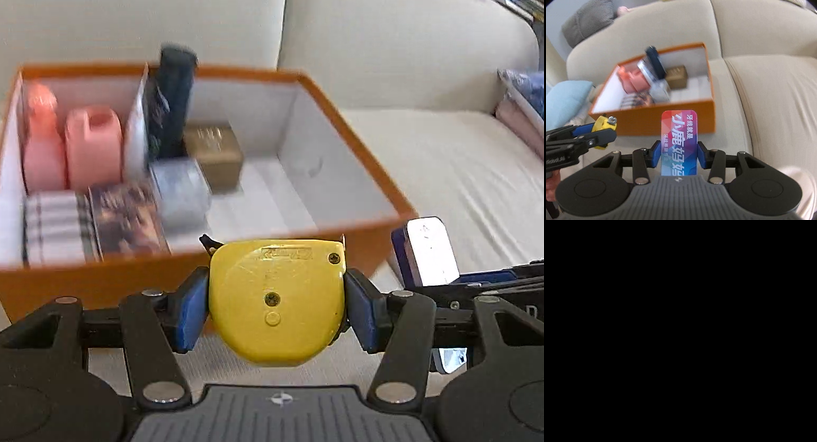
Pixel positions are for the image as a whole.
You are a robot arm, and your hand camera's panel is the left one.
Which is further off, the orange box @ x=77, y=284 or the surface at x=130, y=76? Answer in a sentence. The surface at x=130, y=76 lies farther out.
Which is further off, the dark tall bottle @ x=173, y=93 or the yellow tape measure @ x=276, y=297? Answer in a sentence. The dark tall bottle lies farther out.
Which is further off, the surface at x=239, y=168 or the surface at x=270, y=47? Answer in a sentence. The surface at x=270, y=47 lies farther out.
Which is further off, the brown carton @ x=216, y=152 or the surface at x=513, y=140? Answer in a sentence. The surface at x=513, y=140 lies farther out.
